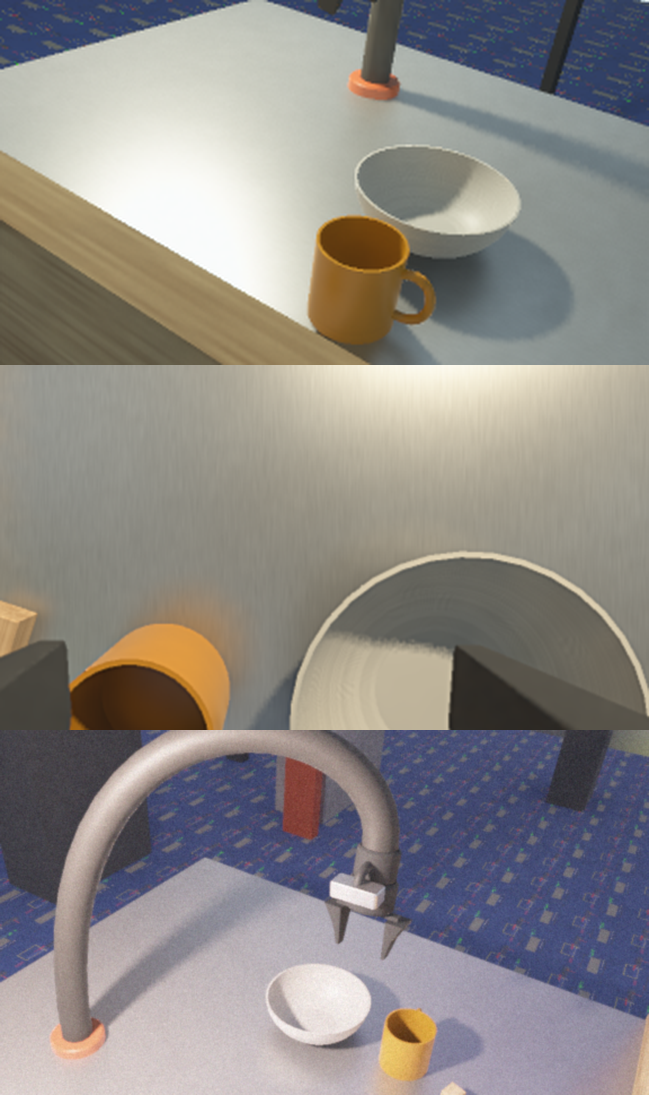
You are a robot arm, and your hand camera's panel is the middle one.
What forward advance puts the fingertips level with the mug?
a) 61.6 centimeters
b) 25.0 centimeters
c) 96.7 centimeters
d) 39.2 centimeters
b
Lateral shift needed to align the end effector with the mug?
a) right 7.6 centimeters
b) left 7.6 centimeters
b
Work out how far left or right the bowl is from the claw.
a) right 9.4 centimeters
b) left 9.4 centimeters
a
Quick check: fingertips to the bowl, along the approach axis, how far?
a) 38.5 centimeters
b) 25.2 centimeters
b
